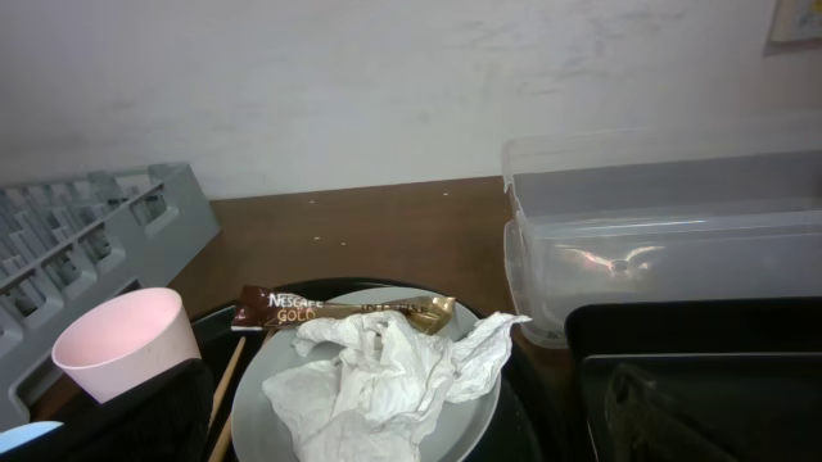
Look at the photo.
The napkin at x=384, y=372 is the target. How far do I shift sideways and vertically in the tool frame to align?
2 cm to the left, 16 cm down.

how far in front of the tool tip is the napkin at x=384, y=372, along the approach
Approx. 17 cm.

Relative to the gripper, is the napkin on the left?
Yes.

